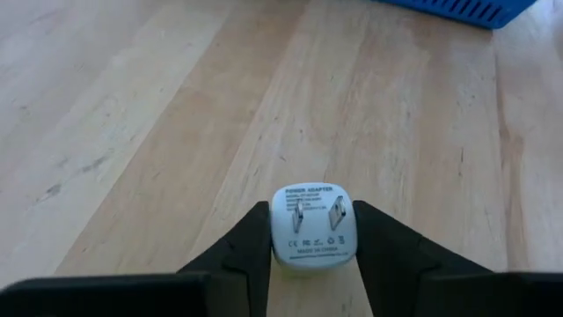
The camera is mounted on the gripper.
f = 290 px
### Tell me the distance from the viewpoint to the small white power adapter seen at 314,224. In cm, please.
approximately 9.5 centimetres

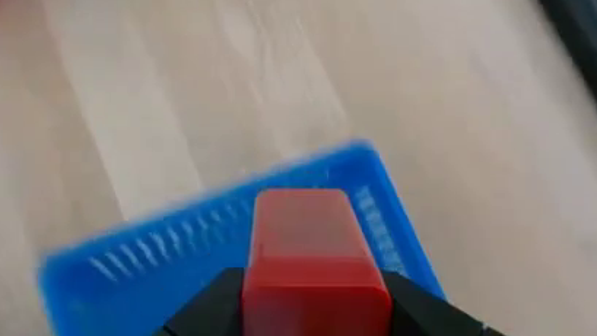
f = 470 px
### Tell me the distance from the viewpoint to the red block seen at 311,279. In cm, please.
approximately 8.2 centimetres

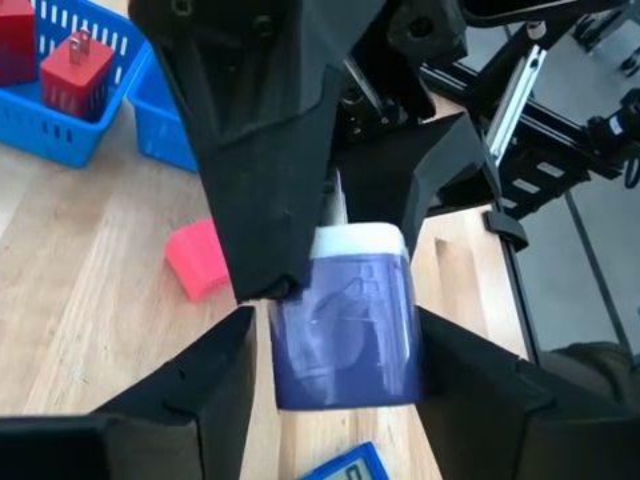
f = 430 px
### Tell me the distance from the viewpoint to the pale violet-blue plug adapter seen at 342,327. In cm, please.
approximately 8.3 centimetres

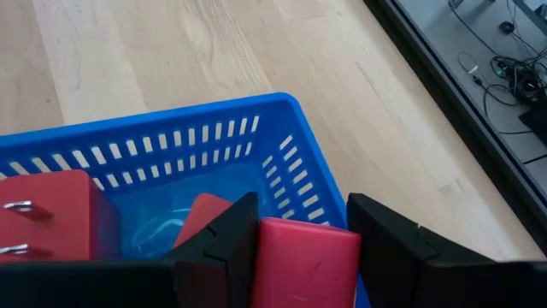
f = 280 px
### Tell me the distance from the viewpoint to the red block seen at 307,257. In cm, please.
approximately 8.0 centimetres

